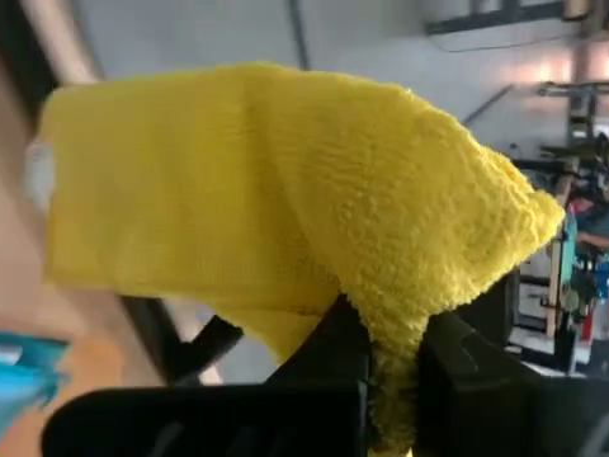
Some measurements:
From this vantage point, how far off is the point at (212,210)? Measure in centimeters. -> Around 11.4 centimeters
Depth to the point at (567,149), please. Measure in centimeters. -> Around 370.8 centimeters
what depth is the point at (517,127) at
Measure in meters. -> Around 3.578 meters
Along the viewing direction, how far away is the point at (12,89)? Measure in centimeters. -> Around 23.2 centimeters
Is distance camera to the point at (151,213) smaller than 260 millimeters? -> Yes
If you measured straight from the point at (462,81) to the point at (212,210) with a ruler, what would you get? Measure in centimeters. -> Around 334.5 centimeters
